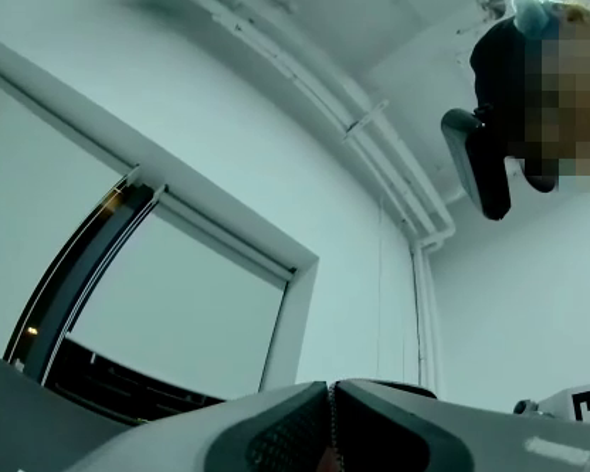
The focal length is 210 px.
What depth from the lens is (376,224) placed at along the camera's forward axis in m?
1.563

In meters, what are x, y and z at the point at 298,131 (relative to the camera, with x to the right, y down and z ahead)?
(0.013, -0.710, 1.429)

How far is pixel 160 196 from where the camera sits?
0.806m

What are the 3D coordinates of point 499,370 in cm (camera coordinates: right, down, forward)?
(137.5, 84.9, 86.3)

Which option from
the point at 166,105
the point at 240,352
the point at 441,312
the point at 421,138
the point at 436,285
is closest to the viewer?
the point at 240,352

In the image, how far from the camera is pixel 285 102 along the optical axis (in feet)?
5.017

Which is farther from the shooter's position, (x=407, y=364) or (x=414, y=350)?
(x=414, y=350)

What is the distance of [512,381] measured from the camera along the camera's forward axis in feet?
2.469

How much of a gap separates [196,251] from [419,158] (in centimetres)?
228.5

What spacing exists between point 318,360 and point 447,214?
1727mm

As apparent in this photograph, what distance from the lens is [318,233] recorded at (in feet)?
3.412

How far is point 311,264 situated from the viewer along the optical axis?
0.977 metres

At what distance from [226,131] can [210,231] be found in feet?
1.547

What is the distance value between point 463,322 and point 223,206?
5.991 ft

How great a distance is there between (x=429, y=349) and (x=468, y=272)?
0.835 metres

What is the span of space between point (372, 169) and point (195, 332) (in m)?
1.543

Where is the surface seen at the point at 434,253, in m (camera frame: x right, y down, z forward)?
(1.419, 0.129, 1.919)

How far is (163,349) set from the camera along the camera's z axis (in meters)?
0.582

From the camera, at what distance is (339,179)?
1488mm

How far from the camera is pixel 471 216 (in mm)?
1836

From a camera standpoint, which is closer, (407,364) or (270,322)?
(270,322)

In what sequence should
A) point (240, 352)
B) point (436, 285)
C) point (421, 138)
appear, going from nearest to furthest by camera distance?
point (240, 352), point (436, 285), point (421, 138)

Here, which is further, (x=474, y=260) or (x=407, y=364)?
(x=474, y=260)
